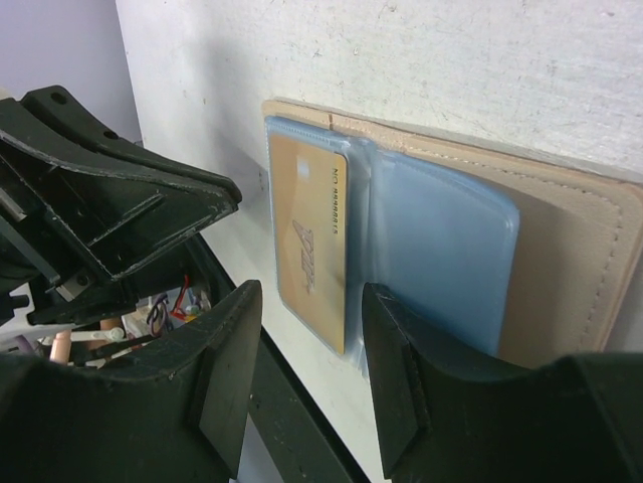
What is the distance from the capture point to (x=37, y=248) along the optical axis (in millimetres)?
197

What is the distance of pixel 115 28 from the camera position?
1.870ft

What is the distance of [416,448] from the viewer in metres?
0.073

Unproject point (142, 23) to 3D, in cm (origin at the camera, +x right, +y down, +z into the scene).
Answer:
(-18.0, -22.0, 39.7)

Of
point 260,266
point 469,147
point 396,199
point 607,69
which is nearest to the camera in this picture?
point 607,69

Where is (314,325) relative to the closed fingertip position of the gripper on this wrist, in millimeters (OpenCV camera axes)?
(1, 20, 32)

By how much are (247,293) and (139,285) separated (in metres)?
0.341

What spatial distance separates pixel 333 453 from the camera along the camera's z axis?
23.9cm

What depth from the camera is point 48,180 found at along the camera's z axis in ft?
0.640

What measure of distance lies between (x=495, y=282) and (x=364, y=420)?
0.123 m

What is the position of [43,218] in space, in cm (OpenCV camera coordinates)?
(-14.1, -1.1, 20.0)

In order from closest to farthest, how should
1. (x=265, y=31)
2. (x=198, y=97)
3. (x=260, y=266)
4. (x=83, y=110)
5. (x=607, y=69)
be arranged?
(x=607, y=69) → (x=265, y=31) → (x=83, y=110) → (x=260, y=266) → (x=198, y=97)

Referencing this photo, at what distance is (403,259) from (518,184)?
43 mm

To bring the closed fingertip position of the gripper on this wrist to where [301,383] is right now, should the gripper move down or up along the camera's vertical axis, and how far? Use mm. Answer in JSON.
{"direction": "down", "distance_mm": 79}

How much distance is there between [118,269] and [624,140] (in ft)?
0.713

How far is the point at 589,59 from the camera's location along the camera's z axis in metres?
0.073

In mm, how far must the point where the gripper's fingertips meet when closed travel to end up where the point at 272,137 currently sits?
67

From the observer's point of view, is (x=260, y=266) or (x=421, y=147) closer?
(x=421, y=147)

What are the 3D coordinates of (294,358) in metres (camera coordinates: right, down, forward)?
(-0.016, 0.076, 0.254)

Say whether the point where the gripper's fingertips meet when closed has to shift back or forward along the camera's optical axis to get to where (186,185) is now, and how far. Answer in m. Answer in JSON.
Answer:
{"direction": "forward", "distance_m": 0.042}

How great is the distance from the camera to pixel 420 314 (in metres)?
0.123

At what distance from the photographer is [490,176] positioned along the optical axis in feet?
0.315

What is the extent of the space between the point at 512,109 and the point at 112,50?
656 millimetres

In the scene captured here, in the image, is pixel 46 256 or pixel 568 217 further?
pixel 46 256

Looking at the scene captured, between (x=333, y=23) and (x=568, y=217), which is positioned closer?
(x=568, y=217)

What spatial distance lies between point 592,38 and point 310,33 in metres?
0.103

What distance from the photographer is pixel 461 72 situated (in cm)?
9.7
